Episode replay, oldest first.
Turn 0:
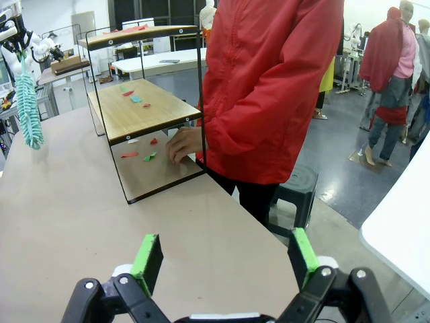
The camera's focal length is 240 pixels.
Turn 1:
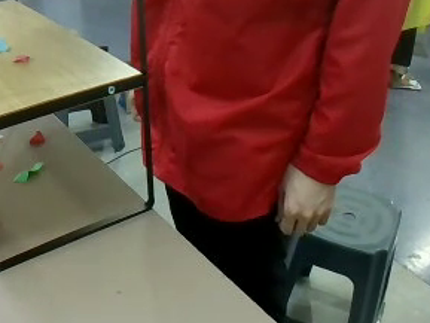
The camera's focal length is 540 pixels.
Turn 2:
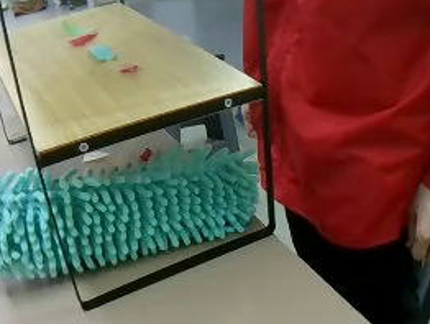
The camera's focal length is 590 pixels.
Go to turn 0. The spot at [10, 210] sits 47.6 cm from the camera.
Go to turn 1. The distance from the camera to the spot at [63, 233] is 55.8 cm.
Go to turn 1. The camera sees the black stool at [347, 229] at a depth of 125.6 cm.
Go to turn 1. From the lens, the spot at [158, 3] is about 68.9 cm away.
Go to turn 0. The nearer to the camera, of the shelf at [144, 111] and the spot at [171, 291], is the spot at [171, 291].
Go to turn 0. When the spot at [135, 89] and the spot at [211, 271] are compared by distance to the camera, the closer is the spot at [211, 271].
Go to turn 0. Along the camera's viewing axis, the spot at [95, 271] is 37.2 cm out.
